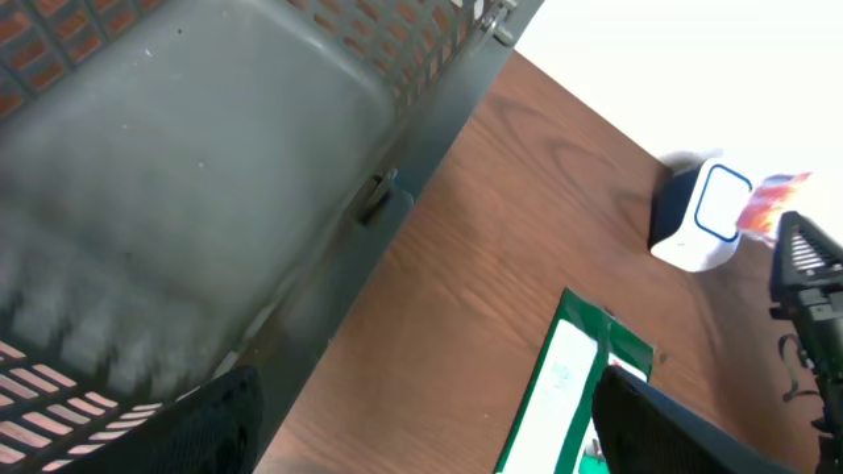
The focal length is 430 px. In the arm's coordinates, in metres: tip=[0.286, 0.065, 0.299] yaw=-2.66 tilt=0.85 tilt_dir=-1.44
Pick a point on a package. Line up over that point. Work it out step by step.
Package: at (551, 447)
Going straight down, the gripper lands at: (294, 383)
Offset right in the image ≈ 0.252 m
Offset up in the image ≈ -0.057 m
Image right, in the arm's axes = (cos(yaw), sin(yaw)) = (cos(-2.66), sin(-2.66)) = (-0.886, -0.463)
Image up, in the arm's axes = (-sin(yaw), cos(yaw)) = (0.463, -0.886)
Move = offset right × image right + offset up × image up = 0.252 × (-0.886, -0.463) + (-0.057) × (0.463, -0.886) = (-0.250, -0.066) m
Target = tip + move = (0.286, 0.065) + (-0.250, -0.066) = (0.036, -0.001) m
Distance to move = √((-0.250)² + (-0.066)²) = 0.259 m
Lined up before moving (within 0.02 m)? 0.259 ≥ 0.02, so no
